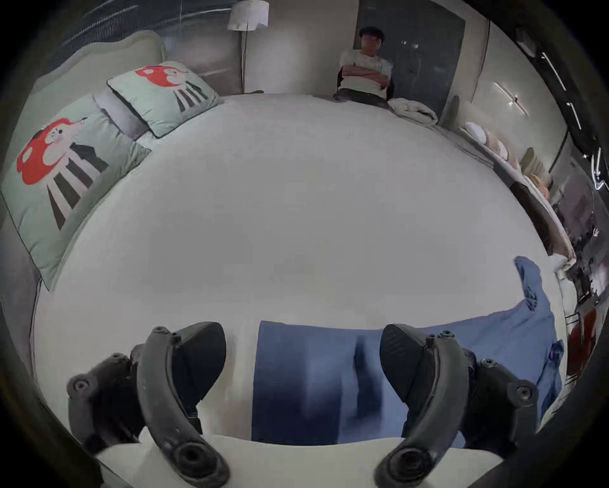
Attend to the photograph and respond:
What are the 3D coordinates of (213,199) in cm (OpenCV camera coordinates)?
(-12.4, -6.0, 22.0)

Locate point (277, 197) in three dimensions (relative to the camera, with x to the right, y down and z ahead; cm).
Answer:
(-3.5, -5.9, 22.6)

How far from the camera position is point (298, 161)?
0.929 feet

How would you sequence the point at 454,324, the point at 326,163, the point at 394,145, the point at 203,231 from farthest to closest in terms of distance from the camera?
the point at 394,145 > the point at 326,163 > the point at 203,231 > the point at 454,324

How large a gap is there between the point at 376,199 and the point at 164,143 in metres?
0.554

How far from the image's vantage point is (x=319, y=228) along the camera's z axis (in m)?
0.201

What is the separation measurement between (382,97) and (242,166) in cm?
128.4

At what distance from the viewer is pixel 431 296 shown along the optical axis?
157 millimetres

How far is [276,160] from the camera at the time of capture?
0.283 metres

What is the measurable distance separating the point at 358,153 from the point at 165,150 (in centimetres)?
46.4

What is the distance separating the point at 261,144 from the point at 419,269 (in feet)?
1.128

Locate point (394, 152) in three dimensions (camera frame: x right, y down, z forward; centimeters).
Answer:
(20.6, -21.1, 35.2)

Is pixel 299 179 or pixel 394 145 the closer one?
pixel 299 179

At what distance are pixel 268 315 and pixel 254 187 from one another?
6.76 inches

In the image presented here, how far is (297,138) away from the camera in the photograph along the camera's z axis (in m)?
0.346

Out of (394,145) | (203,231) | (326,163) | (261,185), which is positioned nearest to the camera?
(203,231)

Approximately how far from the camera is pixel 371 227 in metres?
0.206

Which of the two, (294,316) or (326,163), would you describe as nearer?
(294,316)

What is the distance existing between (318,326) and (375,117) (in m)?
0.744

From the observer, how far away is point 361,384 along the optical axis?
0.352 ft

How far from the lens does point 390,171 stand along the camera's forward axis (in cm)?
29.3

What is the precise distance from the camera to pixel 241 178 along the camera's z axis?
248mm

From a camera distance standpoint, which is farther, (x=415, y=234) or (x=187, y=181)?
(x=187, y=181)
